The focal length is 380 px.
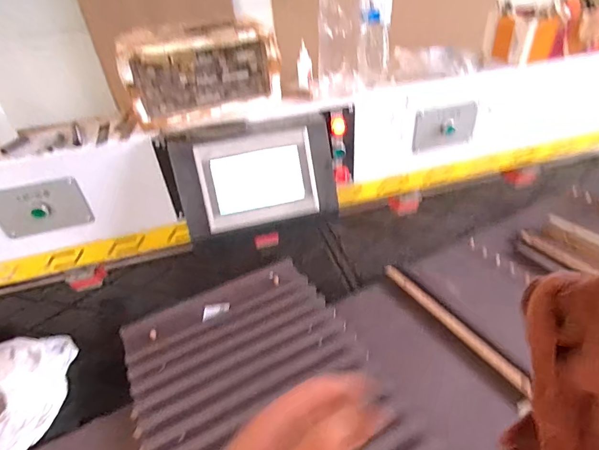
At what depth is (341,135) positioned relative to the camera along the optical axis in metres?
0.74

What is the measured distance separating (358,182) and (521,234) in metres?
0.51

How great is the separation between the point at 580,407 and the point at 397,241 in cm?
84.3

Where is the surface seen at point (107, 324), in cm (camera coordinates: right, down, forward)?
(-47.0, 24.4, 92.0)

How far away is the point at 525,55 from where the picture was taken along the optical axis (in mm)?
782

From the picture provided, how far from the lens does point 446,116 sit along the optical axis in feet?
2.62

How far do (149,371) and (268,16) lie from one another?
1.57m

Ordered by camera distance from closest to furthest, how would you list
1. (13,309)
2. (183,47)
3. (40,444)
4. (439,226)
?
(183,47) < (40,444) < (13,309) < (439,226)

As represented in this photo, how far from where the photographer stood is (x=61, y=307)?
988mm

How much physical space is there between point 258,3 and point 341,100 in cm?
120.5

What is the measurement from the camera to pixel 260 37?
658 mm

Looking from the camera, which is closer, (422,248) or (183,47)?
(183,47)

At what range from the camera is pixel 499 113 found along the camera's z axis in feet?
2.74

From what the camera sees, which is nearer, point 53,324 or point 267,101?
point 267,101

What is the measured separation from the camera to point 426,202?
3.813 ft

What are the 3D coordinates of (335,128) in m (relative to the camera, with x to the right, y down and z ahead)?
(0.070, -0.189, 0.735)

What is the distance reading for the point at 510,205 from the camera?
1.19m

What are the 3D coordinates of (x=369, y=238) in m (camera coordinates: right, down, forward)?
(0.206, 0.040, 1.097)

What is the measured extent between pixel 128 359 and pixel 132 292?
0.873ft

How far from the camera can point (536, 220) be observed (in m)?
1.05

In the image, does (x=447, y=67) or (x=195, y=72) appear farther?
(x=447, y=67)

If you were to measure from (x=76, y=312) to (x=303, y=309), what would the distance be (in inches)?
24.73

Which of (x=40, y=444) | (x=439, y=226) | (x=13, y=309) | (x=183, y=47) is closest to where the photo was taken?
(x=183, y=47)
